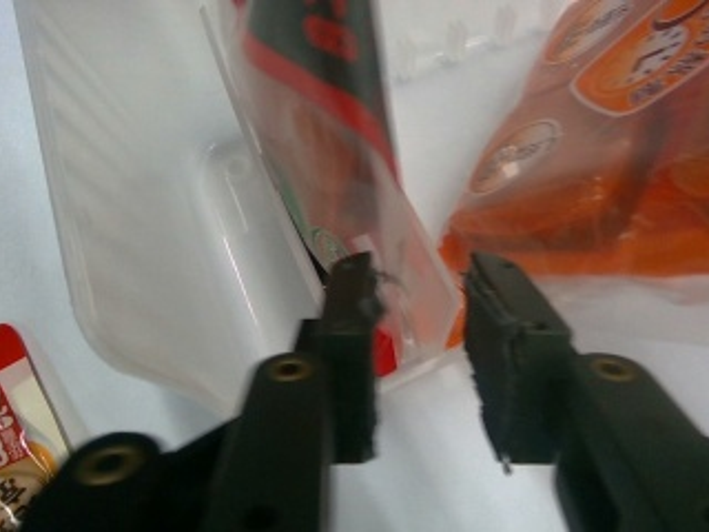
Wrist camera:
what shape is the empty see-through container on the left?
It's an open rectangular box with rounded corners.

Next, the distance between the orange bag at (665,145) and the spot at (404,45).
I get 0.133 m.

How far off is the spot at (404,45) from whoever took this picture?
Maybe 0.210 m.

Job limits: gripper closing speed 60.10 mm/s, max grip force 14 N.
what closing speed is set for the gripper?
The gripper closing speed is set to 60.10 mm/s.

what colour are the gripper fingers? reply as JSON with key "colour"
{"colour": "black"}

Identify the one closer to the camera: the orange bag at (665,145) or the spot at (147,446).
The spot at (147,446) is closest.

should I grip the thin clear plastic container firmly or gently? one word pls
Gently

